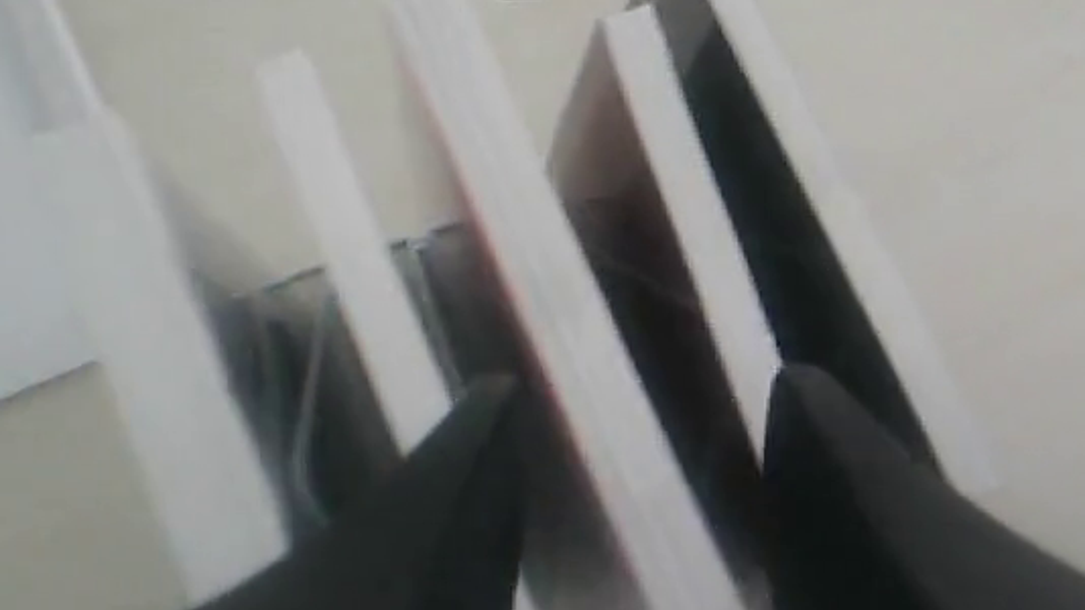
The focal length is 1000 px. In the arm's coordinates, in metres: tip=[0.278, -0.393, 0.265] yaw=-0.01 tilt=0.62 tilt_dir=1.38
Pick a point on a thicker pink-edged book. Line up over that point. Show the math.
Thicker pink-edged book: at (571, 352)
Spot straight below the gripper: (606, 486)
Error right in the picture: about -0.007 m
Error up in the picture: about 0.025 m
Picture right, in the arm's axes = (cos(yaw), sin(yaw)) = (cos(-0.01), sin(-0.01)) = (1.000, -0.010)
Picture up, in the arm's axes = (-sin(yaw), cos(yaw)) = (0.010, 1.000)
Move = error right * picture right + error up * picture up = -0.007 * (1.000, -0.010) + 0.025 * (0.010, 1.000) = (-0.007, 0.025) m
Target = tip + move = (0.278, -0.393) + (-0.007, 0.025) = (0.271, -0.368) m
Length of the move = sqrt((-0.007)^2 + 0.025^2) = 0.026 m
Already lined up (within 0.02 m)? 0.026 >= 0.02, so no
